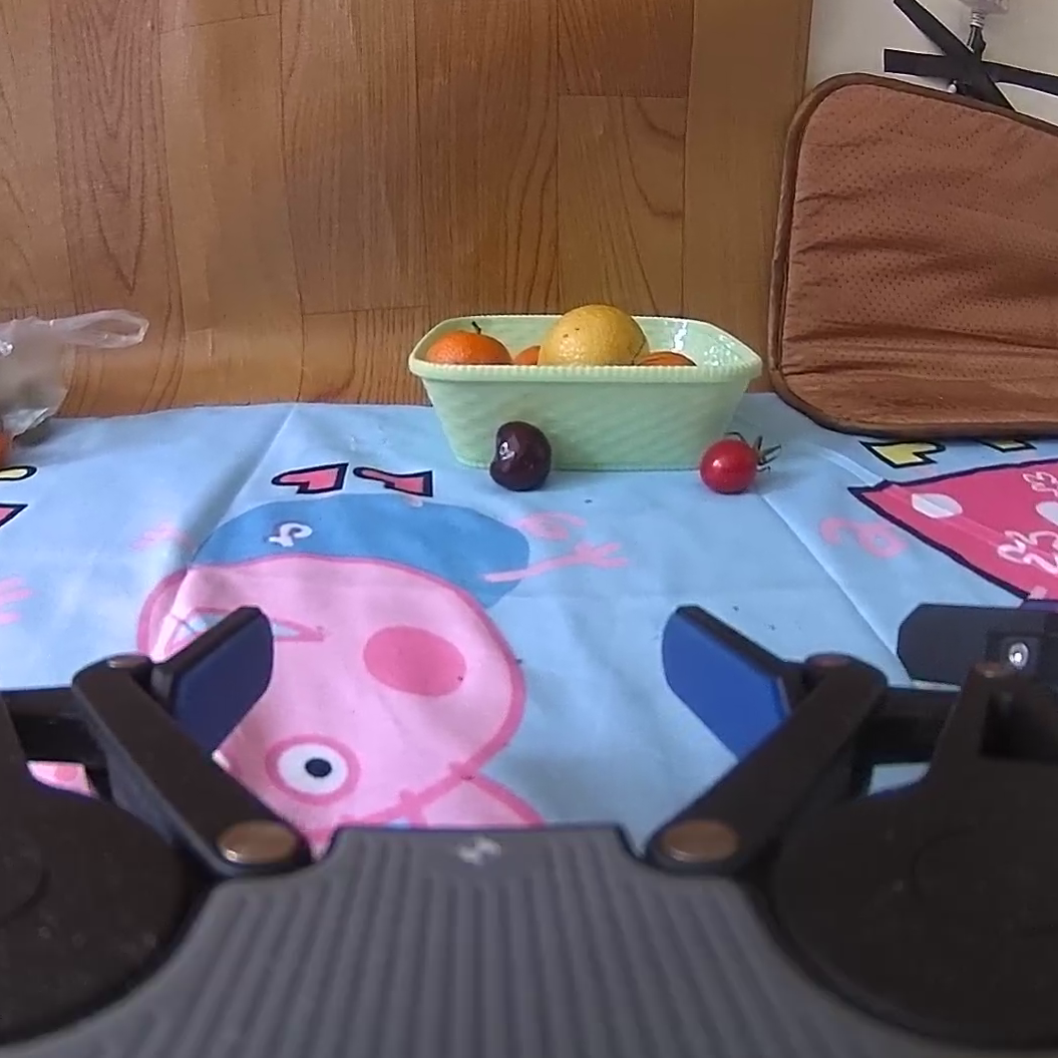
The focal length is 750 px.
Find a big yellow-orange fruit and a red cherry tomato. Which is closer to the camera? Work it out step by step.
Big yellow-orange fruit: at (590, 337), depth ≈ 36.7 cm
Red cherry tomato: at (729, 463), depth ≈ 31.7 cm
Comparison: 31.7 < 36.7
Closer: red cherry tomato
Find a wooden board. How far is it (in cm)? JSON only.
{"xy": [300, 60], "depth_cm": 42.8}
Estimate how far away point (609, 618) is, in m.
0.24
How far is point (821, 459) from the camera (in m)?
0.35
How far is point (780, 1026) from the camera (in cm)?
3.5
